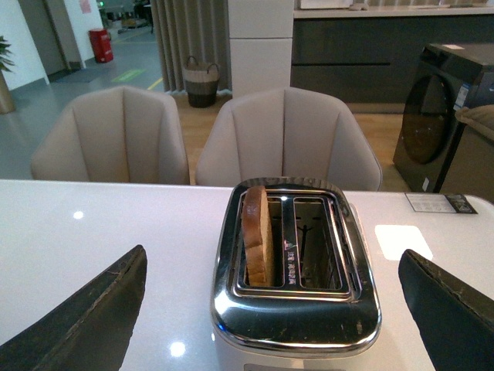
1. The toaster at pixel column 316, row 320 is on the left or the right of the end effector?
My answer: right.
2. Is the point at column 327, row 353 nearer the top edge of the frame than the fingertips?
No.
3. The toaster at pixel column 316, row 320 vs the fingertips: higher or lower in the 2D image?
The toaster at pixel column 316, row 320 is lower in the 2D image.
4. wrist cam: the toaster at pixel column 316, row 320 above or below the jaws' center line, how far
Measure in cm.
Nudge it 14.7 centimetres down.
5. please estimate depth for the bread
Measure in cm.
Depth: 30.0 centimetres.
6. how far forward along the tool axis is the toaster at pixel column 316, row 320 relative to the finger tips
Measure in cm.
Around 8.7 centimetres forward.
